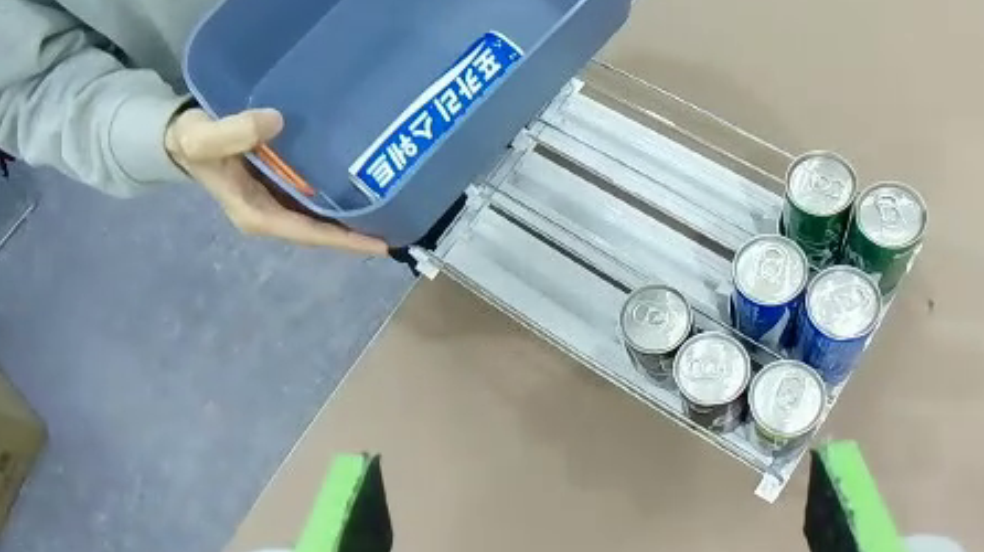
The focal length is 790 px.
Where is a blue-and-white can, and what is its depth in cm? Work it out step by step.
Pixel: (768, 266)
Endpoints: (732, 279), (800, 299)
Apparent span = √((800 − 732)² + (299 − 279)²) = 71 px
True span ≈ 4.8 cm
Depth = focal length × true span ÷ apparent span = 790 × 4.8 ÷ 71 = 53.4 cm
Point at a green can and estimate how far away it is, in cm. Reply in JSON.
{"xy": [892, 215], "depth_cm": 53.1}
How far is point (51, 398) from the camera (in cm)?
174.1
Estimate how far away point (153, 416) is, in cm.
168.1
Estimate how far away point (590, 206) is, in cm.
72.3
